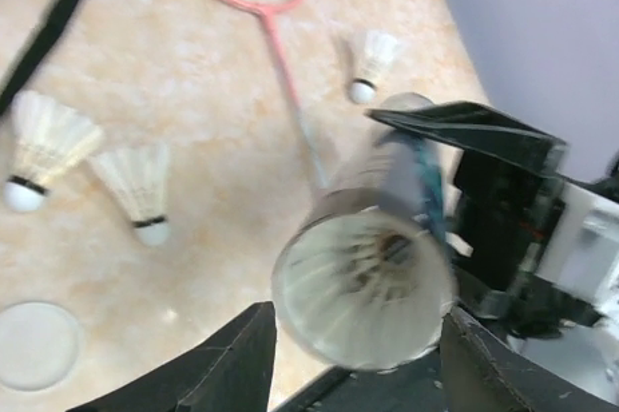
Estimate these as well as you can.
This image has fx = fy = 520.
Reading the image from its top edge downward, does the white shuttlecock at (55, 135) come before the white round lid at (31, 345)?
yes
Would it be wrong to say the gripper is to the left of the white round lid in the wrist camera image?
yes
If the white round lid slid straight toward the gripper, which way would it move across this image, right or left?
right
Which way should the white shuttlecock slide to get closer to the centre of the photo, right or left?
right
